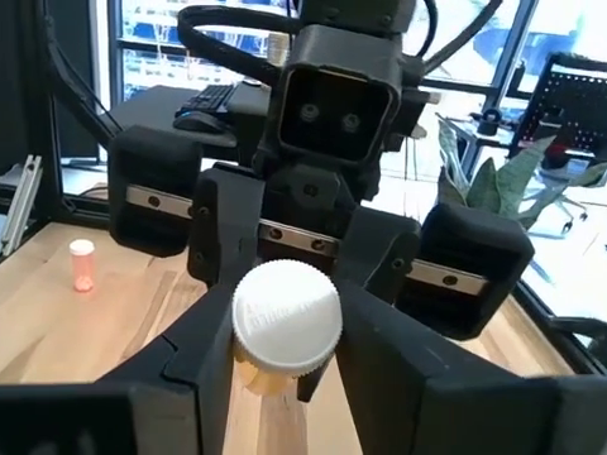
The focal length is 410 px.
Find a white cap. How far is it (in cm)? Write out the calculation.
Position in the image: (287, 317)
Edges: (287, 260), (287, 374)
Span in pixels = 374 − 260 = 114 px
True span ≈ 2.6 cm
Distance from the camera = focal length × true span / span in pixels = 410 × 2.6 / 114 = 9.4 cm
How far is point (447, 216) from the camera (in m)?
0.186
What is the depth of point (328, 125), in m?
0.181
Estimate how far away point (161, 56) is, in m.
3.297
